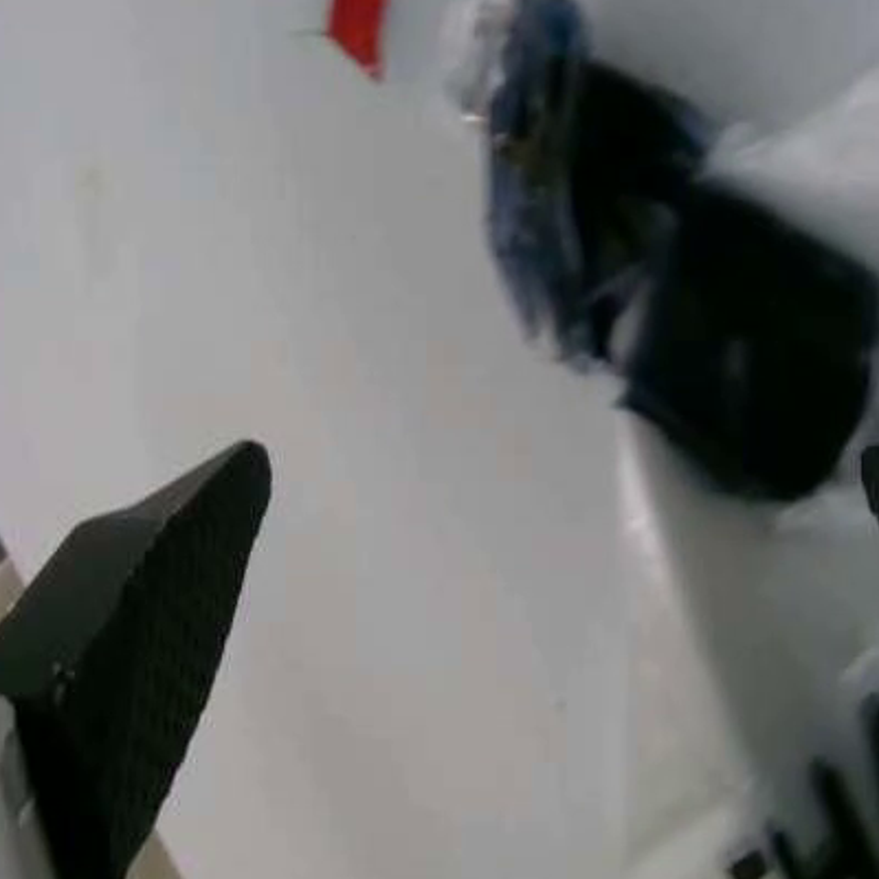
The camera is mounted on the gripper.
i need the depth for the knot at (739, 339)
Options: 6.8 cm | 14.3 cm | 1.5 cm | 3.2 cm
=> 14.3 cm
